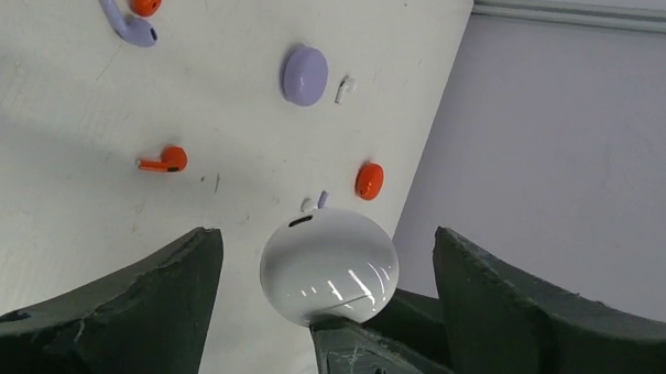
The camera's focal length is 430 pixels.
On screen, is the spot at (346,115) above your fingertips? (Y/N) Y.
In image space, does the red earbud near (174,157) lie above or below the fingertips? Above.
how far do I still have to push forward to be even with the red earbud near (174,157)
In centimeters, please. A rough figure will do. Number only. 10
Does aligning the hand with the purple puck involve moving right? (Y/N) N.
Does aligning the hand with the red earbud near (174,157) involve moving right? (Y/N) N.
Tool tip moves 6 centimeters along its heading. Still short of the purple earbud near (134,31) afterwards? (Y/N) Y.
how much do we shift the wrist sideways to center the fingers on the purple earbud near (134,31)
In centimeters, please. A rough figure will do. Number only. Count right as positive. -10
